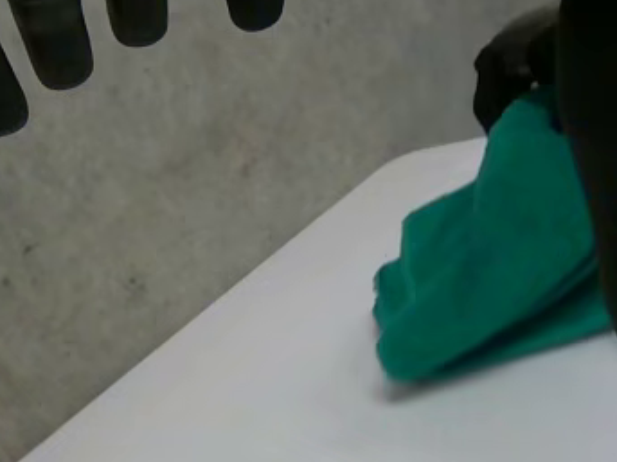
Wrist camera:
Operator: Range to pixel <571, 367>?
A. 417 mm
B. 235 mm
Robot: A. 417 mm
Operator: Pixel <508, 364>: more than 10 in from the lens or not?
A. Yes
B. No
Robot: A. Yes
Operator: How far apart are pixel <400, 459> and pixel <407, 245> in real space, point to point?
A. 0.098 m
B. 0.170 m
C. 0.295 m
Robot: B. 0.170 m
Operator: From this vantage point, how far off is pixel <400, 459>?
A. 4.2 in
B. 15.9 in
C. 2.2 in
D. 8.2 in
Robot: B. 15.9 in
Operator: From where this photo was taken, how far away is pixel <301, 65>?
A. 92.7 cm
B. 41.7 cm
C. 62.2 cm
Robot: A. 92.7 cm
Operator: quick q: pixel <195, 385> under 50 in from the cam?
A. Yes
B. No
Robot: A. Yes
